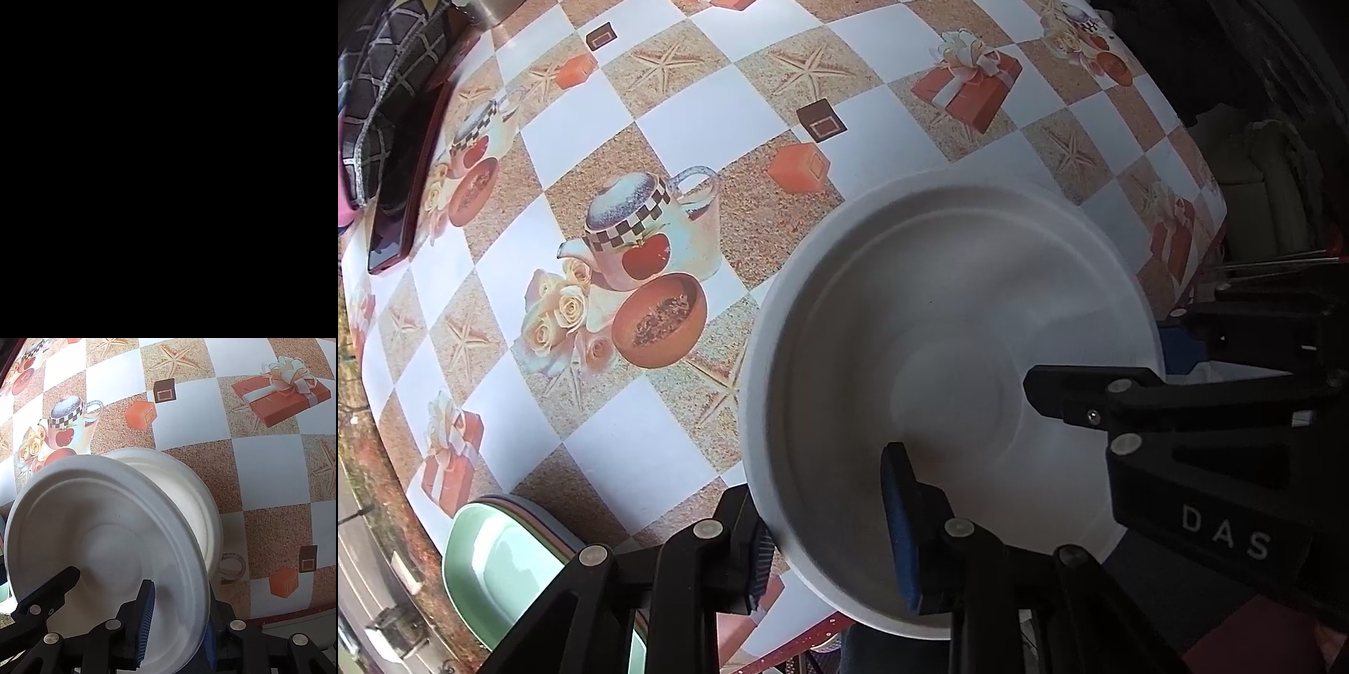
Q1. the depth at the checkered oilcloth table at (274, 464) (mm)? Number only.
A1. 159

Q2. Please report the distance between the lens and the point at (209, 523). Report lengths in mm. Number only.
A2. 126

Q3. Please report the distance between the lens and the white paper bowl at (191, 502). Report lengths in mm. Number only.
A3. 129

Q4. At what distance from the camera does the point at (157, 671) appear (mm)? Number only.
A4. 86

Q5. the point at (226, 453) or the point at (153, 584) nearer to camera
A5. point at (153, 584)

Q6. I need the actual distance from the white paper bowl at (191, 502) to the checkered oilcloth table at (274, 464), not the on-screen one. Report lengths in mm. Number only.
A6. 89

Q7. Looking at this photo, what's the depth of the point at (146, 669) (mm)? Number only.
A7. 92

